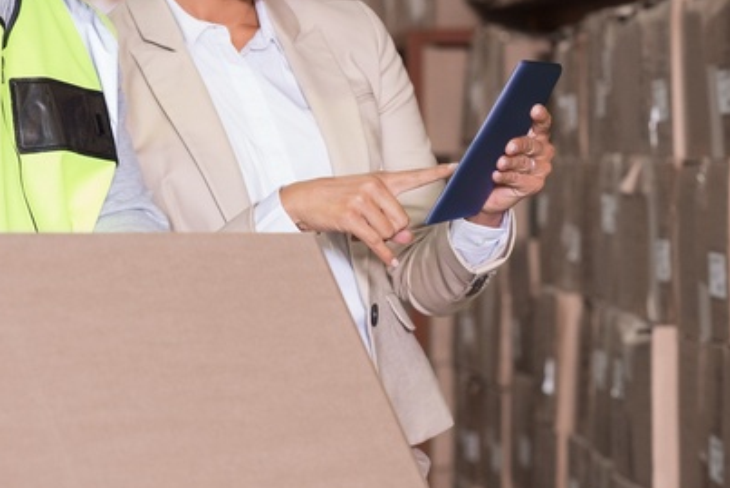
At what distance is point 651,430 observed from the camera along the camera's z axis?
3682mm

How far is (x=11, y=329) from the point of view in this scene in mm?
1288

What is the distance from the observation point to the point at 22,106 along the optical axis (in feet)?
5.89

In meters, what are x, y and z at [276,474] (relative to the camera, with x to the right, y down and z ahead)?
(-0.07, 0.17, 1.39)

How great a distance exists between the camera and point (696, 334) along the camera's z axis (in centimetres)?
352

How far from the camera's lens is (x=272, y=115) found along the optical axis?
2.52 meters

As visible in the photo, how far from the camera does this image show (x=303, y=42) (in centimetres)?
259

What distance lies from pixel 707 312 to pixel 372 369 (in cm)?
203

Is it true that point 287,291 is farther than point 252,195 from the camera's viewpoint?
No

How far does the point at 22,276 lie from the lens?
1311mm

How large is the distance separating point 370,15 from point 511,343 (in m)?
2.44

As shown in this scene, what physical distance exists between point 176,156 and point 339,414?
0.99 metres

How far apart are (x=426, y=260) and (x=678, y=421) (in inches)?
51.4

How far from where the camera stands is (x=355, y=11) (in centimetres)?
266

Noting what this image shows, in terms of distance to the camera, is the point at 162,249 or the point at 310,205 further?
the point at 310,205

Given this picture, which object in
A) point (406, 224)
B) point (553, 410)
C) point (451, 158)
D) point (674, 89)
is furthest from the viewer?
point (451, 158)

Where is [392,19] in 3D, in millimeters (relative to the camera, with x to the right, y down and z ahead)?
(93, -768, 6373)

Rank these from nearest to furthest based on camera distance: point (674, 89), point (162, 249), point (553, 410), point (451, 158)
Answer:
point (162, 249)
point (674, 89)
point (553, 410)
point (451, 158)

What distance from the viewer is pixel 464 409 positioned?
5.63 metres

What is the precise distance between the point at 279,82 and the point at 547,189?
6.96ft

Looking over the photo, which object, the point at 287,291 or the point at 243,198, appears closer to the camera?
the point at 287,291

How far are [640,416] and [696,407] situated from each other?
0.87 ft

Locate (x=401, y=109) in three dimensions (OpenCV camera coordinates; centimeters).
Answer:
(5, -19, 266)
